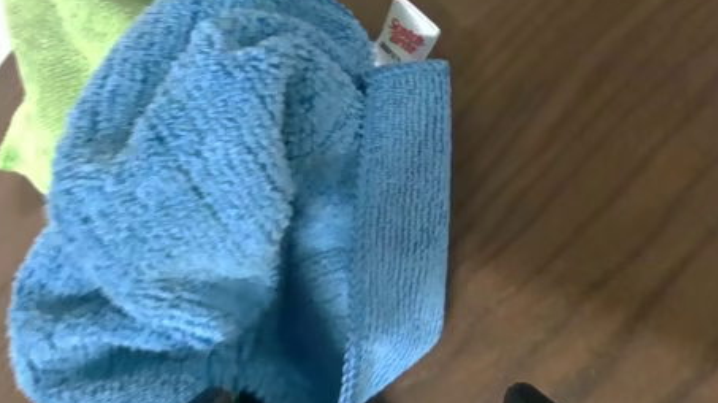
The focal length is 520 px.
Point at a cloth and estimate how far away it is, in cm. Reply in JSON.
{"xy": [233, 268], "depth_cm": 13.1}
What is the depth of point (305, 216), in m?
0.153
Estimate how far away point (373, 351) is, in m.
0.144
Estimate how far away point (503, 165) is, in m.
0.158
